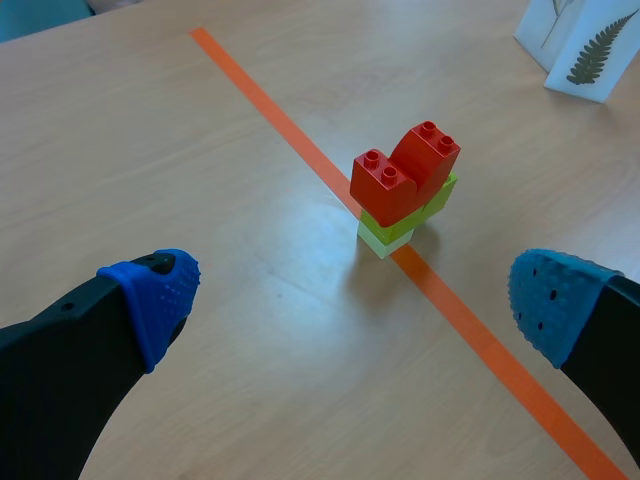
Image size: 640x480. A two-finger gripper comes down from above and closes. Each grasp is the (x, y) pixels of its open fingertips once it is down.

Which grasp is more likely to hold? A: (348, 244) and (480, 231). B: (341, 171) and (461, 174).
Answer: B

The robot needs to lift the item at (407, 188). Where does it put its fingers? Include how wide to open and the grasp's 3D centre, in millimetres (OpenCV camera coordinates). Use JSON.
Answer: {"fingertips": [[340, 184], [463, 176]], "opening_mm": 83, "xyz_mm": [52, -44, 259]}

